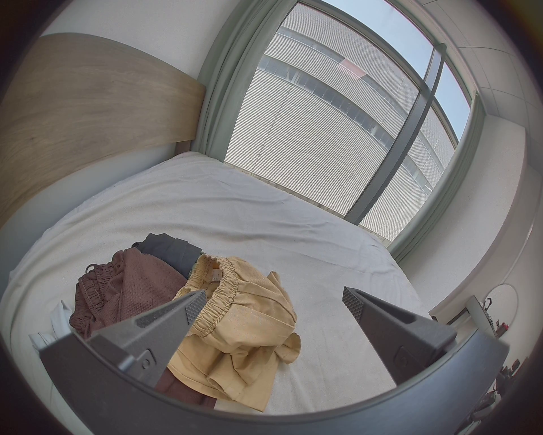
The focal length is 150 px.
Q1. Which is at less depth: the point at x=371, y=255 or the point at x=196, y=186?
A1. The point at x=196, y=186

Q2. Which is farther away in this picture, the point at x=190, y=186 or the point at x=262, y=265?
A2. The point at x=190, y=186

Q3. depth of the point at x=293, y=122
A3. About 101.4cm

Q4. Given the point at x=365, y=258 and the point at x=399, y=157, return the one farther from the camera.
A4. The point at x=399, y=157

